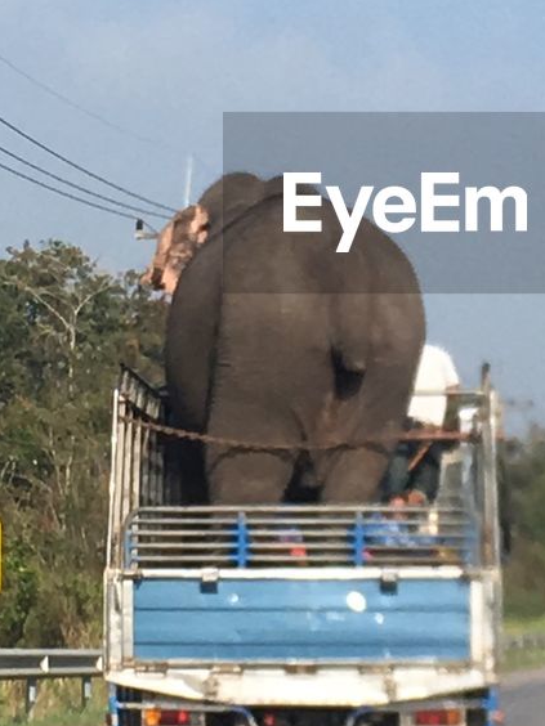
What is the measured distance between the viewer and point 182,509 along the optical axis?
14846 millimetres

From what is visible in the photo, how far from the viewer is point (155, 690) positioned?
1462 cm

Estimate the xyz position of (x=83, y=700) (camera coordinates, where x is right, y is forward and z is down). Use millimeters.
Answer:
(-2546, 32675, 4555)

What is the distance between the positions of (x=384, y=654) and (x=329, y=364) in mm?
2295

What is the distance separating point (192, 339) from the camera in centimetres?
1627

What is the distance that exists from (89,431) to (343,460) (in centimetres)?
2516

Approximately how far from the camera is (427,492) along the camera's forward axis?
1631 cm

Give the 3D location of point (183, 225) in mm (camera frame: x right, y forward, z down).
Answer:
(-644, 17240, -993)

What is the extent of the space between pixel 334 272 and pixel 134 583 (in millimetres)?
2630

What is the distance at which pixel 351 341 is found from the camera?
51.9 ft

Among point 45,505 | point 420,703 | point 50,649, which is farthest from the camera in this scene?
point 45,505

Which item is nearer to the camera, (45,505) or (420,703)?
(420,703)

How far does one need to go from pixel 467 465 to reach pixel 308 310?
4.84 ft

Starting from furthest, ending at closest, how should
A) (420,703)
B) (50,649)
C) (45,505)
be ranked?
(45,505) → (50,649) → (420,703)

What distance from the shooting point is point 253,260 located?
16.1 metres

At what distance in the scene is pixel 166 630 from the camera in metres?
14.7

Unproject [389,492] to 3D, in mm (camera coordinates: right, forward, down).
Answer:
(797, 16202, 878)

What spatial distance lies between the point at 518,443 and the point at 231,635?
13.4ft

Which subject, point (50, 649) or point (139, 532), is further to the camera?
point (50, 649)

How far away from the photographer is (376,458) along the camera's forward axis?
15.8 m

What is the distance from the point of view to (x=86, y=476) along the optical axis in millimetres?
39454

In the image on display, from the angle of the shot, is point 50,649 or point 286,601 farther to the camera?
point 50,649

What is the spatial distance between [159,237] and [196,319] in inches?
55.2
